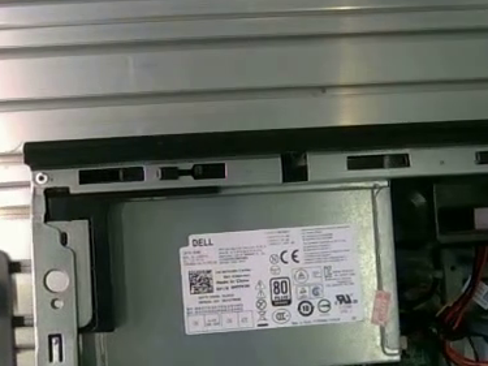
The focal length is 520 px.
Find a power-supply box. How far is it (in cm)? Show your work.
Pixel: (238, 280)
Edges: (113, 288), (393, 270)
Span in pixels = √((393 - 113)² + (288 - 270)²) = 281 px
Actual span ≈ 12.1 cm
Depth = focal length · actual span / span in pixels = 520 · 12.1 / 281 = 22.4 cm
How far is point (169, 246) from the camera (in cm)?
22.1
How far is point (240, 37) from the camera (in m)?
0.386
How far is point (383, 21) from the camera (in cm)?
38.8
